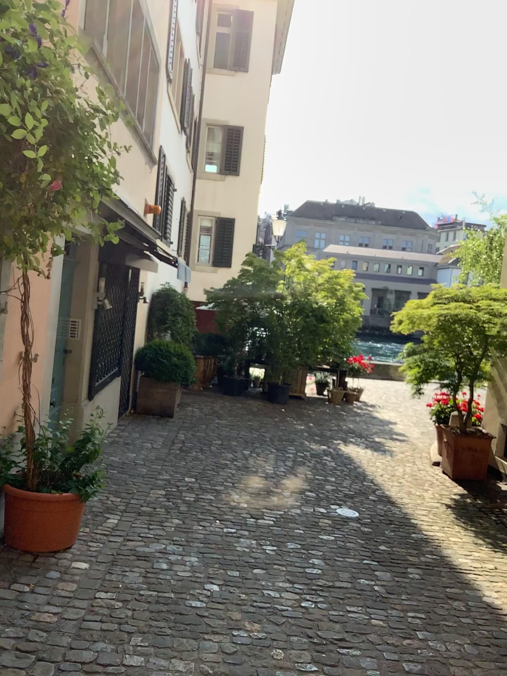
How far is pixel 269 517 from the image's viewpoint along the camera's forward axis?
443 cm

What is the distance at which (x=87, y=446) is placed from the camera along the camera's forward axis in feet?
11.7

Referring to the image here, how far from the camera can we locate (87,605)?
2.74m

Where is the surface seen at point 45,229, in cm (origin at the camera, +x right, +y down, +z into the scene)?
(-101, -51, 273)

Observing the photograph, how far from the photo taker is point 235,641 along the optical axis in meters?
2.58

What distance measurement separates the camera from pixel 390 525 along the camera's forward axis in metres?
4.57

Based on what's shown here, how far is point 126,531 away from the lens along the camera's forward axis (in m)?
3.76

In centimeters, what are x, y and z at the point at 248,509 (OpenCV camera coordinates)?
(-5, 140, 456)

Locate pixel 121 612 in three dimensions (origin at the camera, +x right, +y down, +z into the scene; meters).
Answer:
(-0.64, 1.32, 2.70)

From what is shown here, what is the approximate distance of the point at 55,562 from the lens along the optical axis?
10.4 feet

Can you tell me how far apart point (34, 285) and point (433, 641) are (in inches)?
122

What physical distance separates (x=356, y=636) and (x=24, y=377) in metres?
2.45

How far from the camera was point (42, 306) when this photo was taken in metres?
3.86

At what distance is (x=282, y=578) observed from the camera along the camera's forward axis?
10.8 ft
